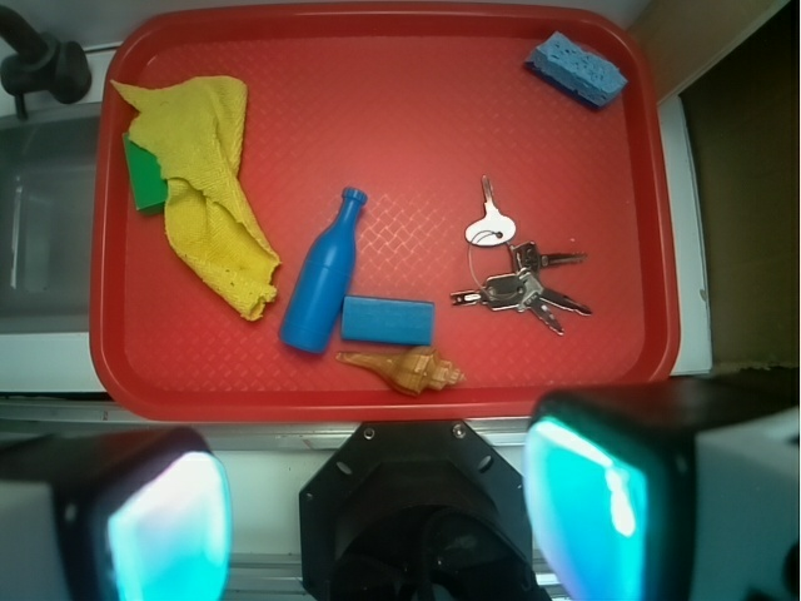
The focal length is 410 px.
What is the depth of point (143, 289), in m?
0.28
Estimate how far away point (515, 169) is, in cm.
30.0
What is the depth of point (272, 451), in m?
0.28
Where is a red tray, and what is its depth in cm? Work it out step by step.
Pixel: (374, 395)
Opposite edges: (95, 217), (667, 204)
Span in the image = √((667 − 95)² + (217 − 204)²) = 572 px
Actual span ≈ 40.6 cm
Depth = focal length × actual span ÷ span in the image = 410 × 40.6 ÷ 572 = 29.1 cm
